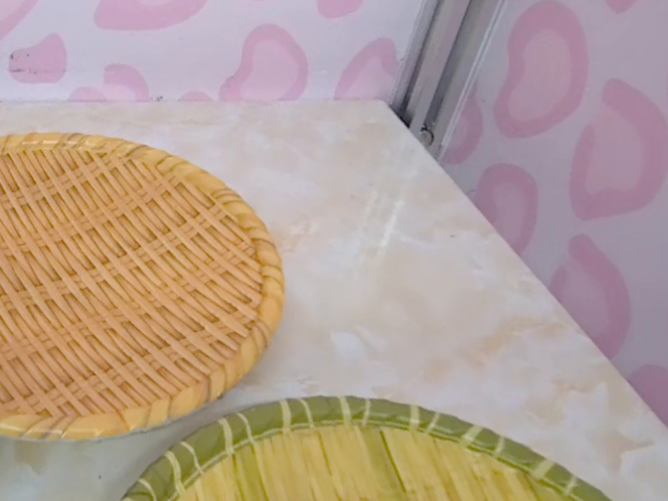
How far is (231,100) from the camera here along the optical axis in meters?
0.439

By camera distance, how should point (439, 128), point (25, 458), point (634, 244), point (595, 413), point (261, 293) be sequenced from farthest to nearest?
point (439, 128) > point (634, 244) > point (595, 413) > point (261, 293) > point (25, 458)

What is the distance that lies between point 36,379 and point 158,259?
87 mm

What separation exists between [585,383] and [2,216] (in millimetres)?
249

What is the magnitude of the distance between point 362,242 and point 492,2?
20.7 centimetres

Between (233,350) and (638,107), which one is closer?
(233,350)

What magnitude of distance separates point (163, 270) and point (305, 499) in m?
0.112

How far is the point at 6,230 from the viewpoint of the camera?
0.270 metres

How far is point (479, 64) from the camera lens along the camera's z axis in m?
0.504

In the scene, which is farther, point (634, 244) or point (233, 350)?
point (634, 244)

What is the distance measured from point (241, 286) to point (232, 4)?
9.29 inches

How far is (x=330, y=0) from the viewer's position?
1.549 ft

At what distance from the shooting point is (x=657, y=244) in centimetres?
39.5

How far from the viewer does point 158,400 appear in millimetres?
207

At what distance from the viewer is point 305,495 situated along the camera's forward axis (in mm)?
210

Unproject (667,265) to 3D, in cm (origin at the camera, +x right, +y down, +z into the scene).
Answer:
(14.8, 1.0, 39.1)

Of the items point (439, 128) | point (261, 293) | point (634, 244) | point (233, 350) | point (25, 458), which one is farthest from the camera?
point (439, 128)

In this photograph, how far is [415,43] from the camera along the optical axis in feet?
1.664

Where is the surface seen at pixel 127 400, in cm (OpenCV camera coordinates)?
(-6.6, 4.6, 20.9)

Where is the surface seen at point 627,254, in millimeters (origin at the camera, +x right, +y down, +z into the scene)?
(137, 5, 409)

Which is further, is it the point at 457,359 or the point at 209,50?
the point at 209,50

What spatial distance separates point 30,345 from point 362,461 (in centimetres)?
12.0

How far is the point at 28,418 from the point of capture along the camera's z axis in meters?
0.185
